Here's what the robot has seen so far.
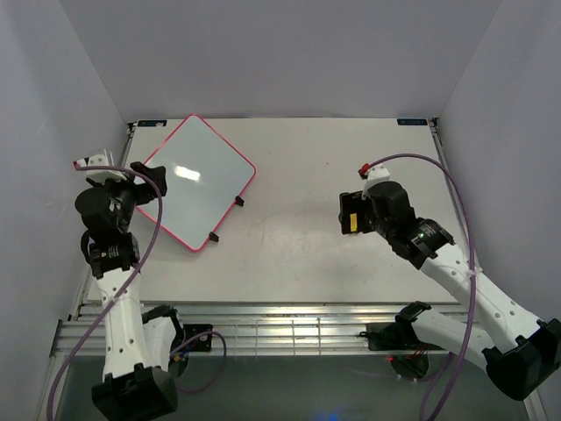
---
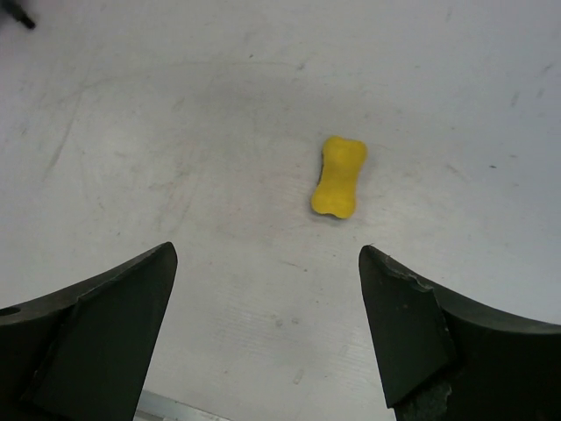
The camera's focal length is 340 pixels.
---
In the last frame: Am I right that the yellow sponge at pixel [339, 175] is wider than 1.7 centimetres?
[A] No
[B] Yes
B
